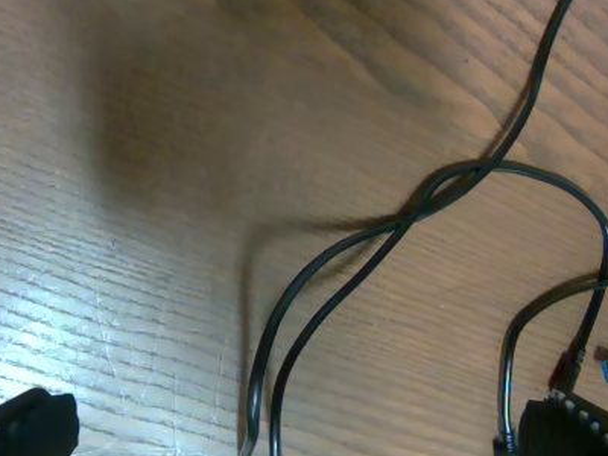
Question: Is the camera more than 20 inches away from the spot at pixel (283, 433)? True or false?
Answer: False

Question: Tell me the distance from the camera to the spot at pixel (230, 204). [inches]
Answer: Around 8.1 inches.

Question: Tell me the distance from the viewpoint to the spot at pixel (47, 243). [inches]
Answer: The spot at pixel (47, 243) sits about 7.4 inches away.

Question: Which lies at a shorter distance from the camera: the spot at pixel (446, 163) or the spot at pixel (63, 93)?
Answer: Should be the spot at pixel (63, 93).

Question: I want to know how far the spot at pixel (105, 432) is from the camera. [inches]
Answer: Depth: 8.0 inches.

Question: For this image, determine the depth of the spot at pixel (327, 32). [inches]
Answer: 8.2 inches.

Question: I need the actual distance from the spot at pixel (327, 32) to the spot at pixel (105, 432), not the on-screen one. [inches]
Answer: Somewhere around 7.5 inches.

